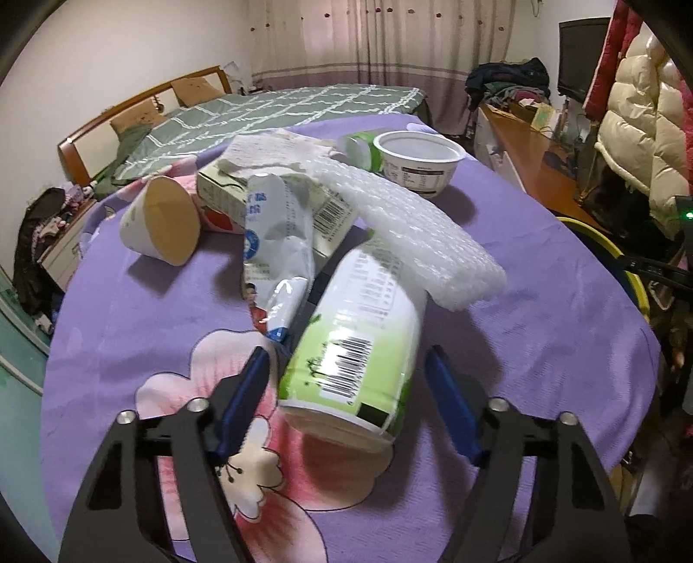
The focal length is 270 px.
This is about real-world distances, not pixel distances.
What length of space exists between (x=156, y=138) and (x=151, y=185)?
6.040 ft

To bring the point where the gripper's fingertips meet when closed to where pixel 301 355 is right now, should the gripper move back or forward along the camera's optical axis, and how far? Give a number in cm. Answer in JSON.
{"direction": "back", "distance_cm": 3.3}

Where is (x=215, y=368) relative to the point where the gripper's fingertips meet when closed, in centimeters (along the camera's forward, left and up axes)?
(2.0, 8.2, -1.8)

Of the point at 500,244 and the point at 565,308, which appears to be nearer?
the point at 565,308

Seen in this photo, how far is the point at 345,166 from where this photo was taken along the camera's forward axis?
0.500 ft

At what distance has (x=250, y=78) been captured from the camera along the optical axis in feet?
8.05

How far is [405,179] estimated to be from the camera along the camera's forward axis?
237mm

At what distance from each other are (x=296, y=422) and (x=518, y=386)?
0.13 meters

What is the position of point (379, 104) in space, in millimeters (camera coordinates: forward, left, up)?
(1171, -190, 960)

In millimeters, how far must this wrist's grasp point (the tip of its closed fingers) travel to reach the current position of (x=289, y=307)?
36

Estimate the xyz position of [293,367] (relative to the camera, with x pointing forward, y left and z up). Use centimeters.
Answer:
(9.6, 1.9, -3.1)

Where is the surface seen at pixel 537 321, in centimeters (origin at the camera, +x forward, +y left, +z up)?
(15.5, -14.1, -2.7)

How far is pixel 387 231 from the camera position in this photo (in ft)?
0.39

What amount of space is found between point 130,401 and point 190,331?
0.245 ft

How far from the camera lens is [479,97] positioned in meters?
1.58

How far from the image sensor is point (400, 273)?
0.403ft

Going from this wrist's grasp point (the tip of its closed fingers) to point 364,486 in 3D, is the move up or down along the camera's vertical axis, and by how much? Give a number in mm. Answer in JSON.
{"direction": "down", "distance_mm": 65}

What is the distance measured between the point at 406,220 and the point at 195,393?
0.16m

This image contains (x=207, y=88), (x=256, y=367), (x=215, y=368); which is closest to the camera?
(x=256, y=367)

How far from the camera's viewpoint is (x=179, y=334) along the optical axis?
16.8 centimetres

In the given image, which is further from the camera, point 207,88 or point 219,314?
point 207,88

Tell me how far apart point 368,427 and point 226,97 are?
2.77 m

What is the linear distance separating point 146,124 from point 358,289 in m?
2.20

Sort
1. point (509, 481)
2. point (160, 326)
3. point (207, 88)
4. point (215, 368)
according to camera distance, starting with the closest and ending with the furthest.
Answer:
point (509, 481), point (215, 368), point (160, 326), point (207, 88)

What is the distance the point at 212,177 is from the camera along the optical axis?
161 mm

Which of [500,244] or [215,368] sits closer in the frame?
[215,368]

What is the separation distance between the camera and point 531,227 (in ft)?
0.73
